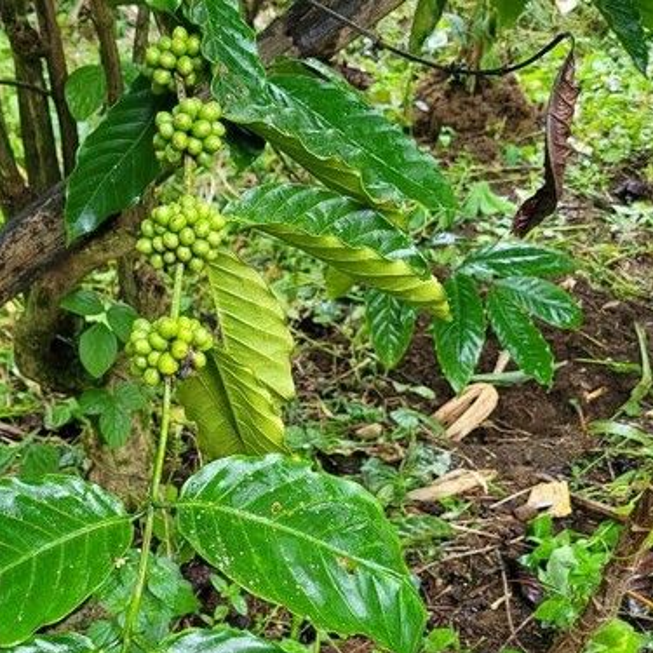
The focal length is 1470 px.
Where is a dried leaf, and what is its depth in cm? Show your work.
Location: (552, 150)
Edges: (525, 234), (573, 47)
Size in the image = √((573 − 525)² + (234 − 47)²) = 193 px
Actual size ≈ 14.6 cm
Distance from the camera = focal length × actual size ÷ size in the image = 1470 × 14.6 ÷ 193 = 111.2 cm
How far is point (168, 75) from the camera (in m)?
1.019
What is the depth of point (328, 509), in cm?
91.1
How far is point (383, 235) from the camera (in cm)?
100.4
